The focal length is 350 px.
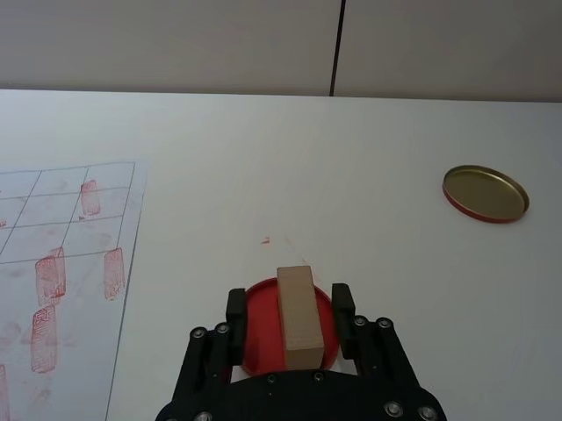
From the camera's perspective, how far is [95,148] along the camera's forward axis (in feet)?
0.996

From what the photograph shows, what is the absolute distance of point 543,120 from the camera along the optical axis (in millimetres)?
347

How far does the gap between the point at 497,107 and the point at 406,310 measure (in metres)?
0.266

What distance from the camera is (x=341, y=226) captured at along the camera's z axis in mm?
259

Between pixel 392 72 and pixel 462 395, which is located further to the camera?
pixel 392 72

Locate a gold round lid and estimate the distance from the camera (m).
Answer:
[484,192], 0.280 m

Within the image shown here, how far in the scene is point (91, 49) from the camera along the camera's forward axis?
0.349 m

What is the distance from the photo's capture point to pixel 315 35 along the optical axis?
1.097 ft

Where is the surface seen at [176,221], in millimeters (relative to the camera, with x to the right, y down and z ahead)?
(-78, 8, 258)

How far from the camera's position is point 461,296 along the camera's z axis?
0.225 meters

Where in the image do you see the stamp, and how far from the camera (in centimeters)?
(298, 315), 16.0 centimeters

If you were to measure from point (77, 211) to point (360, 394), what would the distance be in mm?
240

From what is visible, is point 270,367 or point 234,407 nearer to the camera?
point 234,407

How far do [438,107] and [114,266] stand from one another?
336mm

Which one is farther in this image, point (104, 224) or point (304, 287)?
point (104, 224)

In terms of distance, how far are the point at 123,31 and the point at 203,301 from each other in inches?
11.11

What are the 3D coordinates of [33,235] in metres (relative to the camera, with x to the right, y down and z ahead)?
(-0.177, 0.018, 0.245)

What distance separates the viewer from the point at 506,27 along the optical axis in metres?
0.325

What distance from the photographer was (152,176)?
28.5 cm
